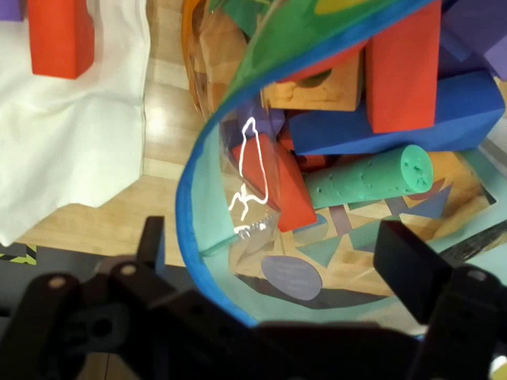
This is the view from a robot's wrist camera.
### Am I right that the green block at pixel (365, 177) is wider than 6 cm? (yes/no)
No.

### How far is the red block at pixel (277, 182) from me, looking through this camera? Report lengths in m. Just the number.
0.346

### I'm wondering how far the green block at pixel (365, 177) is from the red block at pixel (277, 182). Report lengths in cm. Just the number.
7.3

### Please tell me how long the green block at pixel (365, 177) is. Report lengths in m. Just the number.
0.107

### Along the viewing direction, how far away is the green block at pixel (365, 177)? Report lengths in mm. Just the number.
320

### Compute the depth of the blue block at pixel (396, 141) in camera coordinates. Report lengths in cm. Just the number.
30.4

